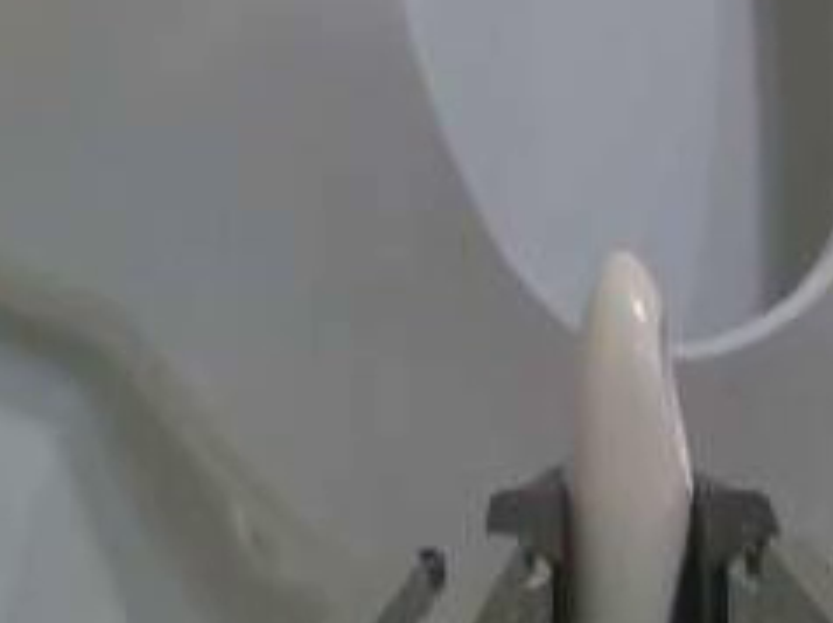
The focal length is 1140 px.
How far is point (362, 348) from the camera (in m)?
0.259
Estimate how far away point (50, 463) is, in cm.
23.5
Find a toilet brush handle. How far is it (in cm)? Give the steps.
Position in the image: (628, 453)
Endpoints: (572, 455), (691, 455)
Size in the image = 691 - 572 = 119 px
Actual size ~ 1.9 cm
Distance from the camera = focal length * actual size / size in the image = 1140 * 1.9 / 119 = 18.2 cm
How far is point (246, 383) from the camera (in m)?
0.250
